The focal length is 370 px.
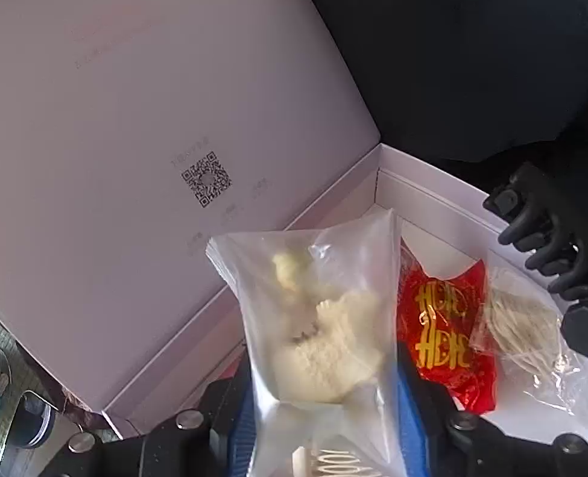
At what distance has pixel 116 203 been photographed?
5.05 inches

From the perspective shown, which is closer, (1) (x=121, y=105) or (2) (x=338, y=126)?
(1) (x=121, y=105)

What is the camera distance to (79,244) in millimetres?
121

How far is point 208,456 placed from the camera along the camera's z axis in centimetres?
7.2

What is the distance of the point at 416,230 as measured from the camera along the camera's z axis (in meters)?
0.230

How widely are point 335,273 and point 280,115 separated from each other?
3.34 inches

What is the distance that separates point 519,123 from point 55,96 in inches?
7.79

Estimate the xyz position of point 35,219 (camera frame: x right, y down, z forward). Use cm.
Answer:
(-9.4, -0.7, 11.1)

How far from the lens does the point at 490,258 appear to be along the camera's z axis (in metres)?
0.197

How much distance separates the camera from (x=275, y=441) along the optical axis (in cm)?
9.5

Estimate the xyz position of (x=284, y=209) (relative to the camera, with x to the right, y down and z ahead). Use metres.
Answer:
(-0.004, -0.013, 0.172)

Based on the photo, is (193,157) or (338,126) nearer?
(193,157)

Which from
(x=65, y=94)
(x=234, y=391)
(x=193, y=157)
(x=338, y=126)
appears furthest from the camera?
(x=338, y=126)

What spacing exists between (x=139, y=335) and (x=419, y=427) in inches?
4.35

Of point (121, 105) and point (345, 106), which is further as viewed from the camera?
point (345, 106)

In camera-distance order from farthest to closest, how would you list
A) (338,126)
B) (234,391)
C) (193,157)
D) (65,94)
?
(338,126) → (193,157) → (65,94) → (234,391)

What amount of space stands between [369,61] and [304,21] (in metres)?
0.039

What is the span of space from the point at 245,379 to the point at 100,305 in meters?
0.069

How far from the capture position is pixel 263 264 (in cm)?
11.9

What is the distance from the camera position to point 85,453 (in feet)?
0.208

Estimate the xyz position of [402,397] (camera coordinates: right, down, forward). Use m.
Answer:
(0.029, 0.044, 0.091)

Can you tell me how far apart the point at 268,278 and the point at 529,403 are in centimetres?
17.2

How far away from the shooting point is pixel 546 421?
15.8cm
